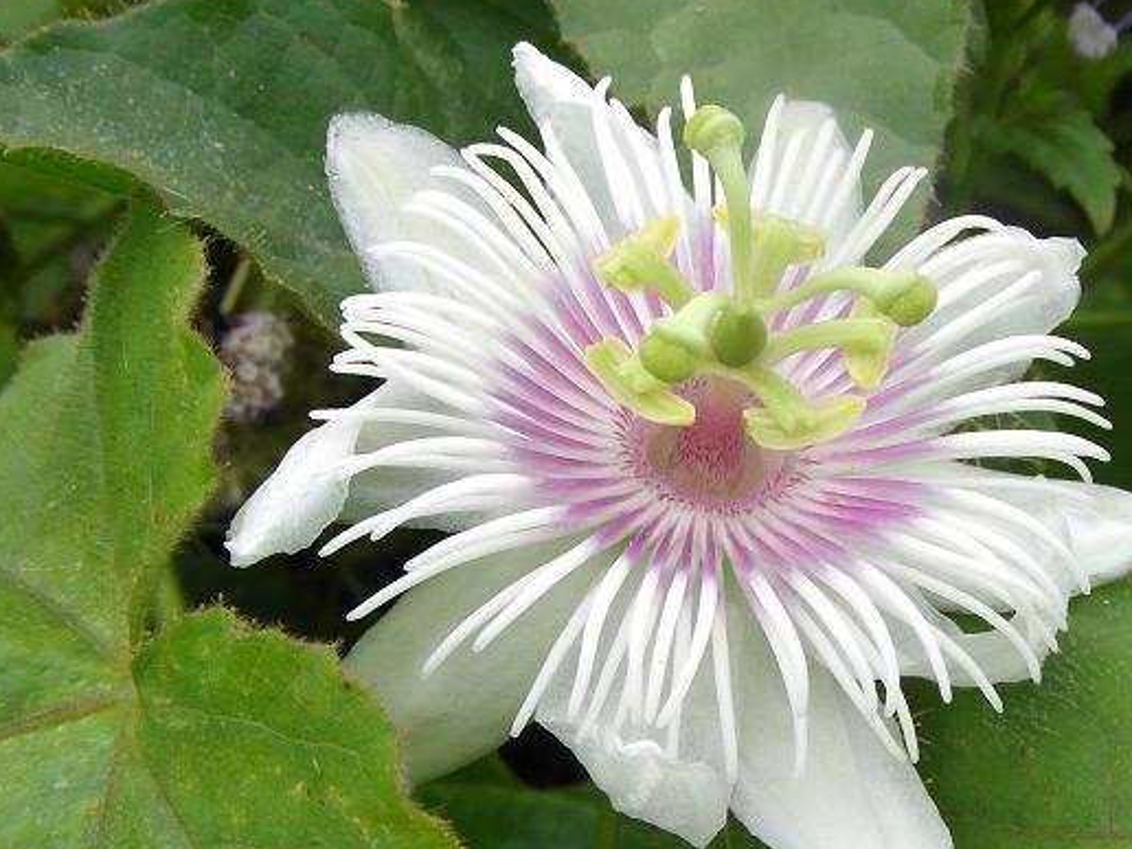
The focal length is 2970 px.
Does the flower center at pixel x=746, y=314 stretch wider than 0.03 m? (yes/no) no
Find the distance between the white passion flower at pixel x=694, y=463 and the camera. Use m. 0.143 m
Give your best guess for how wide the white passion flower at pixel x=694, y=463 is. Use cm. 4.0 cm
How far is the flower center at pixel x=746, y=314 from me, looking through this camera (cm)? 13.7 cm
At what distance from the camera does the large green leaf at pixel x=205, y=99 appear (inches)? 5.9 in
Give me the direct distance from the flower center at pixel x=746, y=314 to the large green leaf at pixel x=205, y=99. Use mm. 33 mm
